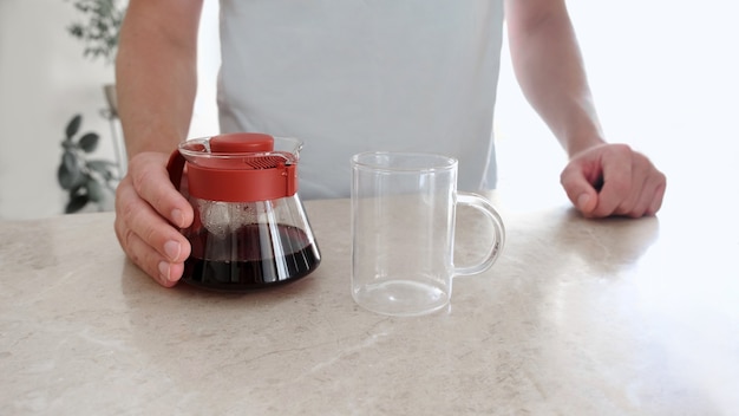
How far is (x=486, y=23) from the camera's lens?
1170mm

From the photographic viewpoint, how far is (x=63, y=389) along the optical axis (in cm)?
45

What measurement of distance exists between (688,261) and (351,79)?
60 centimetres

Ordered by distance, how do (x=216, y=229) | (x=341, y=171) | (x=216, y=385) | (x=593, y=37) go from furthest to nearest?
(x=593, y=37)
(x=341, y=171)
(x=216, y=229)
(x=216, y=385)

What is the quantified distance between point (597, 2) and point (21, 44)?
260 centimetres

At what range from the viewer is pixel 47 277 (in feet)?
2.18

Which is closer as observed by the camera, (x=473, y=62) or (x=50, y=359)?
(x=50, y=359)

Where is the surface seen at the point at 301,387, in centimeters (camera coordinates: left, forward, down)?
(5, 46, 13)

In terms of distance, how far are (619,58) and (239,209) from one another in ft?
9.93

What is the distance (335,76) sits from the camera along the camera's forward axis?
3.51 ft

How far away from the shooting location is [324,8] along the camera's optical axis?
1.05 meters

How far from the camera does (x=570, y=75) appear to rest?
1.17 metres

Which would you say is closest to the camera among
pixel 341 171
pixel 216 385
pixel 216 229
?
pixel 216 385

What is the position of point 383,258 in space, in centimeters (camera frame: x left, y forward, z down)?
(-1, 63, 5)

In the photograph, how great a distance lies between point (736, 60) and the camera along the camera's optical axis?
120 inches

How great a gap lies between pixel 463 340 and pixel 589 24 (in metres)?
2.96

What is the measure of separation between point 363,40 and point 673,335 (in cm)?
71

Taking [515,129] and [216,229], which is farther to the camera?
[515,129]

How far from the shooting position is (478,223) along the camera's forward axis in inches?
34.3

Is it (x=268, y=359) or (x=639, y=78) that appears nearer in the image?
(x=268, y=359)

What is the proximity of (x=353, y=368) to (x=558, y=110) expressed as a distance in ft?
2.72

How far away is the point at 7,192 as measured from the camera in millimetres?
2379

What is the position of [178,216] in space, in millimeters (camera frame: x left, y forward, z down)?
(183, 592, 9)
